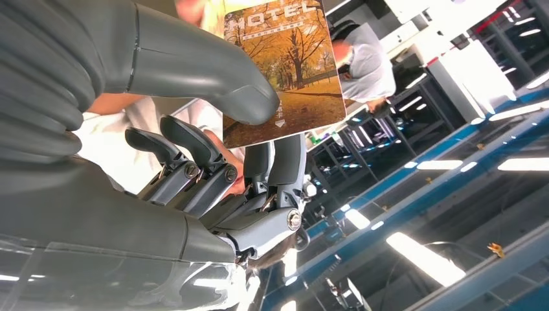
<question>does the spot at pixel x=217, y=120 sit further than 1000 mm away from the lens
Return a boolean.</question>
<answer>False</answer>
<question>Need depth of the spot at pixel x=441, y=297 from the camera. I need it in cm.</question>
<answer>The spot at pixel x=441, y=297 has a depth from the camera of 224.6 cm.</answer>
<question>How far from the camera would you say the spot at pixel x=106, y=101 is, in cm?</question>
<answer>Measured from the camera, the spot at pixel x=106, y=101 is 60.5 cm away.</answer>
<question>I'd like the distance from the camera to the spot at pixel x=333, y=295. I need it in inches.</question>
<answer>Seen from the camera, the spot at pixel x=333, y=295 lies at a depth of 88.8 in.</answer>
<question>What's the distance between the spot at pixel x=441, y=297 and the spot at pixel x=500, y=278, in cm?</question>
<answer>Between the spot at pixel x=441, y=297 and the spot at pixel x=500, y=278, the distance is 43.1 cm.</answer>
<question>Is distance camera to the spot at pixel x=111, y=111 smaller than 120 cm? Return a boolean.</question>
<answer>True</answer>
